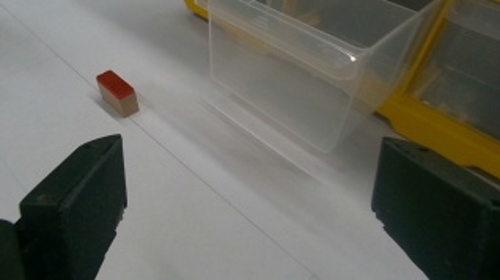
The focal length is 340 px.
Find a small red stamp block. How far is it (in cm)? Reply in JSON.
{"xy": [117, 92], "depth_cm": 26.6}
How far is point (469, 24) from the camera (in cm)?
20.3
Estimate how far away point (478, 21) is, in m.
0.20
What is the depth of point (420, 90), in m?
0.25
